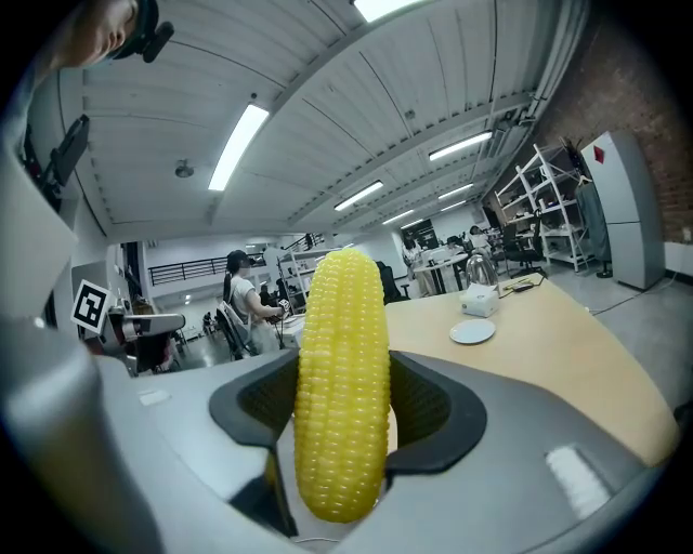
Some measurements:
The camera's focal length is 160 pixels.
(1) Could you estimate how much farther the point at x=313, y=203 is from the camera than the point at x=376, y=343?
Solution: Around 3.44 metres deeper.
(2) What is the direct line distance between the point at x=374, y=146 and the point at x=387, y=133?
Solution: roughly 0.31 metres
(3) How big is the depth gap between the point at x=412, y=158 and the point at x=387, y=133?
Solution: Estimated 0.83 metres.
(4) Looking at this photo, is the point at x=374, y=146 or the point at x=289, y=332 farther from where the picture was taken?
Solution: It would be the point at x=374, y=146.
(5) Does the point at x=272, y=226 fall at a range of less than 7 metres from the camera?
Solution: Yes.
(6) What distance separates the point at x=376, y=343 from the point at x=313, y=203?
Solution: Close to 3.85 metres.
